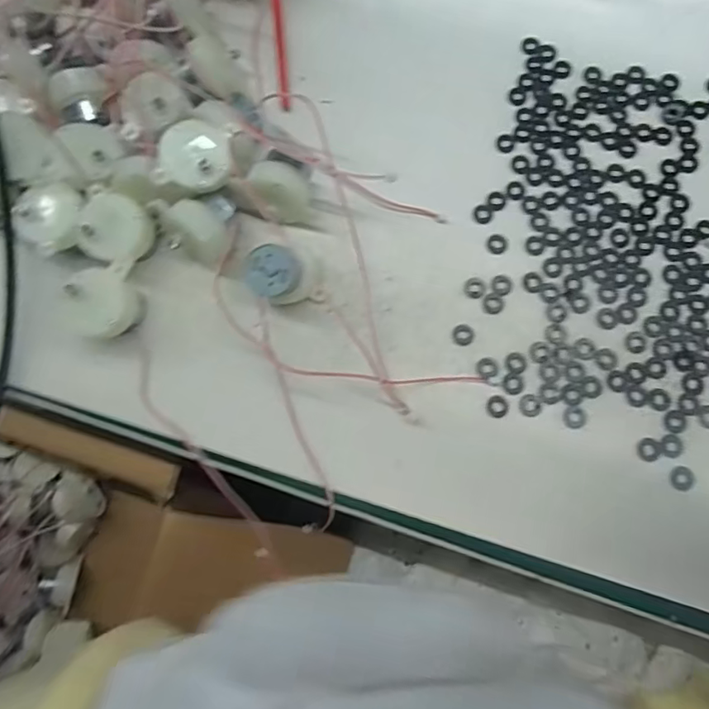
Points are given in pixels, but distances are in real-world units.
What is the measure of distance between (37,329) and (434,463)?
8.19 inches

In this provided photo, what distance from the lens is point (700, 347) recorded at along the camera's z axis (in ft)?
0.793

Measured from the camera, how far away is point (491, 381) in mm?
253

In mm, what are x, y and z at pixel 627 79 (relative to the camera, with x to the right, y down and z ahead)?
(149, -150, 263)

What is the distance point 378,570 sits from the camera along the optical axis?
1.313ft

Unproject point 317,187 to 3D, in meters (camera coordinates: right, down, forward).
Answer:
(-0.018, -0.088, 0.272)

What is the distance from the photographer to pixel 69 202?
10.57 inches

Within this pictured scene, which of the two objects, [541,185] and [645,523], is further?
[541,185]

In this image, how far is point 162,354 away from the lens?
278mm

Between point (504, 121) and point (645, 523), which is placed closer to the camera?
point (645, 523)

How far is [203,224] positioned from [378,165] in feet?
0.309

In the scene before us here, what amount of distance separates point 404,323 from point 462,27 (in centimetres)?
17.5

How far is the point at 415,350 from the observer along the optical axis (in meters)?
0.262

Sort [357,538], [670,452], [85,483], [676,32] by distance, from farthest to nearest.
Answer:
[85,483] > [357,538] > [676,32] > [670,452]

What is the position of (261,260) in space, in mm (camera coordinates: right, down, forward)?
(-42, -45, 250)

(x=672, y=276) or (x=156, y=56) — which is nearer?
(x=672, y=276)

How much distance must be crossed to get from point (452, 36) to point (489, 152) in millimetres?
76

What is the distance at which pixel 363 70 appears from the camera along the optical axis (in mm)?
289

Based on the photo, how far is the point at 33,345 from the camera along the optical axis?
285mm

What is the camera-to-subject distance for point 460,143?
0.273 metres

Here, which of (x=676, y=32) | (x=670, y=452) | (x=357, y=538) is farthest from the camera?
(x=357, y=538)

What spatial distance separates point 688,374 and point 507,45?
201 mm

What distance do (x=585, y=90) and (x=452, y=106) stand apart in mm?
73
